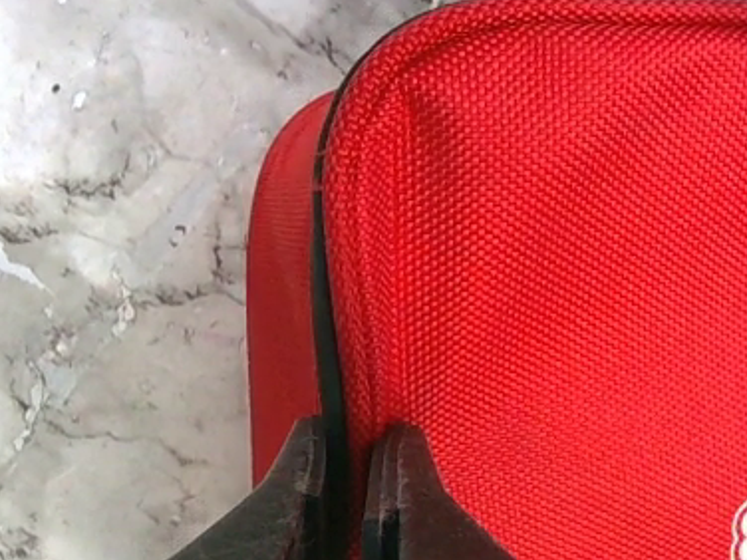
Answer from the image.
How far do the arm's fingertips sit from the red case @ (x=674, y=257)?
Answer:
about 7.2 cm
